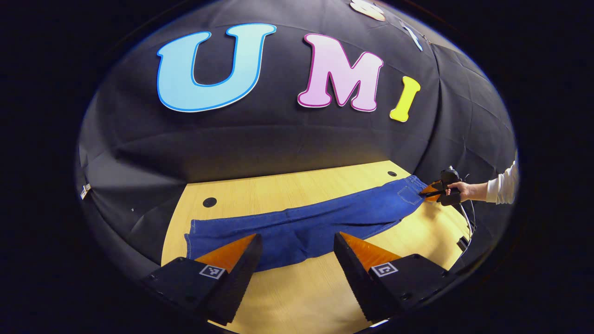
**Question:** Give the depth of the point at (353, 243) relative to the camera.
**Answer:** Maybe 11.9 centimeters.

**Question:** Work out how far the point at (338, 179) is from the point at (311, 223).
**Answer:** I get 28.9 centimeters.

**Question:** how far away is the point at (261, 222) from the camera in this shot
**Answer:** Maybe 38.8 centimeters.

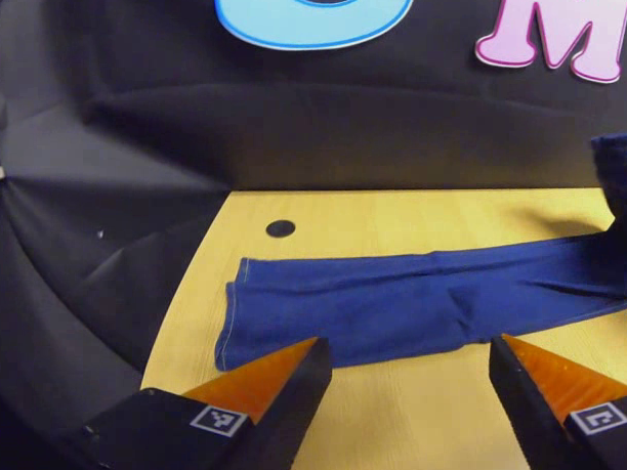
**Question:** Give the depth of the point at (231, 77) relative to the camera.
**Answer:** Maybe 44.3 centimeters.

**Question:** Work out how far the point at (182, 310) is from the point at (246, 179).
**Answer:** I get 31.9 centimeters.

**Question:** how far away is the point at (182, 310) from the camera in this shot
**Answer:** Maybe 44.4 centimeters.

